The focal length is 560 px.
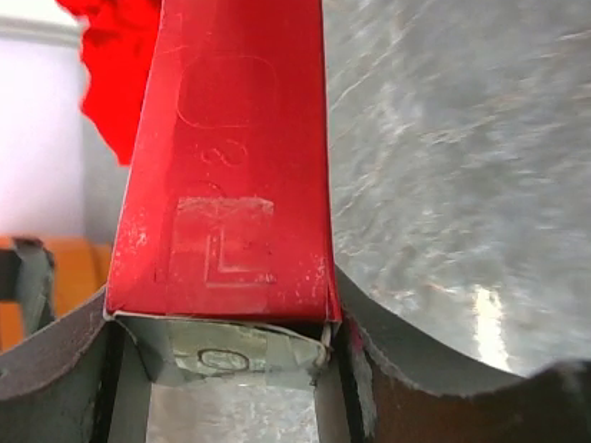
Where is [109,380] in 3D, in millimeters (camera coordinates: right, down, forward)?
(-31, 26, 91)

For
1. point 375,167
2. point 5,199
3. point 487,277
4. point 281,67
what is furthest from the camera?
point 5,199

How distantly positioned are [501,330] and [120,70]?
414 mm

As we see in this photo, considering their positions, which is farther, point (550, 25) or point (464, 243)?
point (464, 243)

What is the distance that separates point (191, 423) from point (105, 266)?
0.241m

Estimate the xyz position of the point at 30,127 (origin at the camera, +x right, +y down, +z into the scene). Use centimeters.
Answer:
(-41.4, -14.6, 83.1)

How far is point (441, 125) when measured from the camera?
0.246 meters

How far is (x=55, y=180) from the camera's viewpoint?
2.761ft

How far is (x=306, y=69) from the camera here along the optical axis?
0.119 metres

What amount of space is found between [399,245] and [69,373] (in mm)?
213

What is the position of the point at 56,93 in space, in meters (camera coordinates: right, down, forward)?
(-0.386, -0.206, 0.859)

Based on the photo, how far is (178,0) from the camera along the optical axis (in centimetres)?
13.0

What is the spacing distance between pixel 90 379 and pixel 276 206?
44 millimetres

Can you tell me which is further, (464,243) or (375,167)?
(375,167)

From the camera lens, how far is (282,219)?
103 mm

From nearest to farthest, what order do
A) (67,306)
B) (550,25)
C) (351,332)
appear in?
(351,332), (550,25), (67,306)

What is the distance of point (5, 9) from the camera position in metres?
0.799

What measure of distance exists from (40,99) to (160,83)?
83.4cm

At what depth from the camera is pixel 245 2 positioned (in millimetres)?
129

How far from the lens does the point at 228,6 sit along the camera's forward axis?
5.05 inches

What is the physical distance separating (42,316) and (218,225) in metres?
0.259

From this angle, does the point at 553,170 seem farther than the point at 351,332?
Yes

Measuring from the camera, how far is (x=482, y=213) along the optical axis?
0.756 ft
